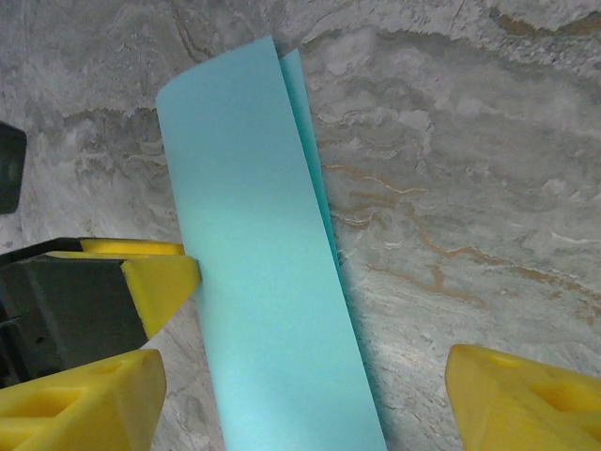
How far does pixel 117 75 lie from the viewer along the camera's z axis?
0.301 m

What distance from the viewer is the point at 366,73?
5.80 inches

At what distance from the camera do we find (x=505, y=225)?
0.119 m

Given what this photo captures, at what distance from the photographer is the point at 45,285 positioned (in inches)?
5.54

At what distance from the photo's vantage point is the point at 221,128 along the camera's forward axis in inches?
7.45

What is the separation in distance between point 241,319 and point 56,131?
0.383 meters

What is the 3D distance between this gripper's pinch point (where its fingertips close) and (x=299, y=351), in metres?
0.077

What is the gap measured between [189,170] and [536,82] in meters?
0.173

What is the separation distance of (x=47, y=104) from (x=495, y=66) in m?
0.502

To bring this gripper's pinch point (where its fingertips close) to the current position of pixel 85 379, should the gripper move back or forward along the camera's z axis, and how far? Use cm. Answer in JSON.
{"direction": "back", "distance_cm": 1.9}

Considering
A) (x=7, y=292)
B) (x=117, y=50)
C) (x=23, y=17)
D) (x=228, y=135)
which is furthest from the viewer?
(x=23, y=17)

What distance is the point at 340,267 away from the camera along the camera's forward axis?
166 millimetres

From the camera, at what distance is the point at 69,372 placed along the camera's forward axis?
78mm

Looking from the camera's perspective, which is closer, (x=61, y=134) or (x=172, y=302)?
(x=172, y=302)

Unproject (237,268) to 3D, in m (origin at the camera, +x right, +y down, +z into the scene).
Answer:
(-0.033, 0.022, 0.189)

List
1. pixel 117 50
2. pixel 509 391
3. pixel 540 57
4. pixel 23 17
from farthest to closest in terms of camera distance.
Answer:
pixel 23 17
pixel 117 50
pixel 540 57
pixel 509 391

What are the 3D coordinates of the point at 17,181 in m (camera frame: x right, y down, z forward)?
(-0.145, -0.023, 0.186)

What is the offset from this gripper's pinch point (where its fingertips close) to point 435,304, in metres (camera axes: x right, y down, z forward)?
(0.049, -0.006, 0.044)

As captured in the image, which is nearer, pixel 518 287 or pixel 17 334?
pixel 518 287

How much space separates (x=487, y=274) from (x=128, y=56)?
11.71 inches

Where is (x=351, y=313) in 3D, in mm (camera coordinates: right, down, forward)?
(22, 39, 165)

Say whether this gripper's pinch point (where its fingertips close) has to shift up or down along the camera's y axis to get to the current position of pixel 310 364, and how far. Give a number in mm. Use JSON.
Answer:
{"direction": "down", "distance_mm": 28}

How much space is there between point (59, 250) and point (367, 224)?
0.169 meters

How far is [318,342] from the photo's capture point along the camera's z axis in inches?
6.41

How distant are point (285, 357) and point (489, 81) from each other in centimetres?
14.0

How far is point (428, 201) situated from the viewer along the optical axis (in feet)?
0.445

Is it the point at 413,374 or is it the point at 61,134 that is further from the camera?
the point at 61,134
